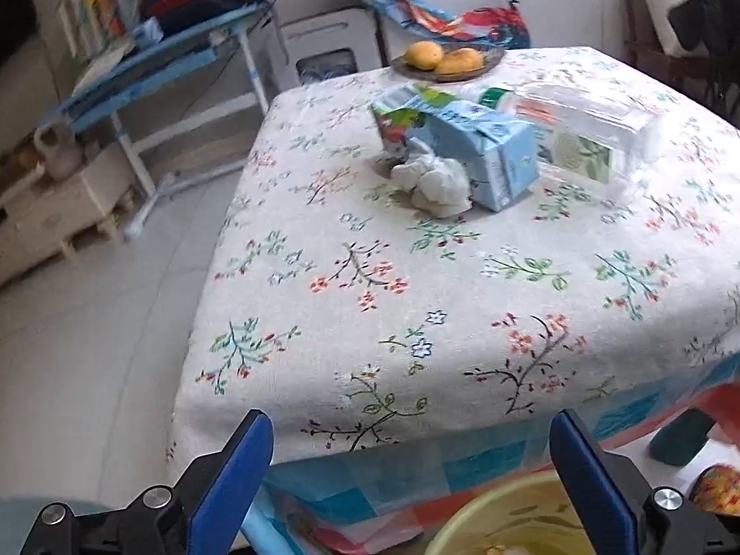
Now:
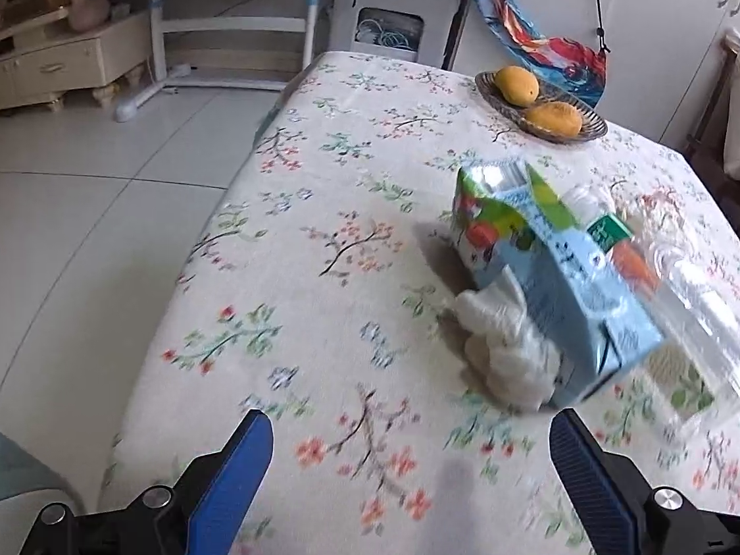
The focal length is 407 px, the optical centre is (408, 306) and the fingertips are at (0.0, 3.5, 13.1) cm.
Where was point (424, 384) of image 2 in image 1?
[388, 228]
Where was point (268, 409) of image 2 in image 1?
[287, 275]
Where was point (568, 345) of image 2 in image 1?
[462, 154]
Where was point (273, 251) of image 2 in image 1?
[272, 207]
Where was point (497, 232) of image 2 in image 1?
[404, 126]
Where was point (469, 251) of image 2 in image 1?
[393, 148]
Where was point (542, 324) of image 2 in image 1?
[443, 153]
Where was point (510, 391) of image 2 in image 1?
[444, 203]
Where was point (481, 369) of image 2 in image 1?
[425, 206]
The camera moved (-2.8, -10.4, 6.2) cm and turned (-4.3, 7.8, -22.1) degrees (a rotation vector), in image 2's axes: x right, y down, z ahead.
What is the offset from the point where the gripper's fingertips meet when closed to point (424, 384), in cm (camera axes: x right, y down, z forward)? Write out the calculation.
In image 1: (388, 228)
Lens distortion: small
Without the rotation = (388, 228) rotated by (4.3, -7.8, 22.1) degrees = (370, 183)
Shift in y = 183 - 384 = -201 px
Pixels from centre = 183 - 306 = -123 px
Depth = (focal length * move down - pixels from centre * move ahead) / shift = (407 * (-10.4) - (-123) * 6.2) / (-201) = (-4232.8 - (-762.6)) / (-201) = -3470.2 / (-201) = 17.3 cm
Right of the camera = (x - centre x) * depth / focal length = (424 - 408) * 17.3 / 407 = 0.7 cm
Down from the camera = (y - centre y) * depth / focal length = (384 - 306) * 17.3 / 407 = 3.3 cm
Offset = (right, down, depth) - fingertips = (0.7, 3.3, 17.3) - (0.0, 3.5, 13.1) = (0.7, -0.2, 4.2) cm
If I closed now, would that point be between the fingertips? no
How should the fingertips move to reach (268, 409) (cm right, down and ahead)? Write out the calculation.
In image 1: (287, 275)
Lens distortion: small
Without the rotation = (287, 275) rotated by (4.3, -7.8, 22.1) degrees = (251, 185)
Shift in y = 185 - 409 = -224 px
Pixels from centre = 185 - 306 = -121 px
Depth = (focal length * move down - pixels from centre * move ahead) / shift = (407 * (-10.4) - (-121) * 6.2) / (-224) = (-4232.8 - (-750.2)) / (-224) = -3482.6 / (-224) = 15.5 cm
Right of the camera ~ -5.7 cm
Down from the camera ~ 4.2 cm
Offset = (right, down, depth) - fingertips = (-5.7, 4.2, 15.5) - (0.0, 3.5, 13.1) = (-5.7, 0.7, 2.4) cm
If I closed now, would that point be between the fingertips? no
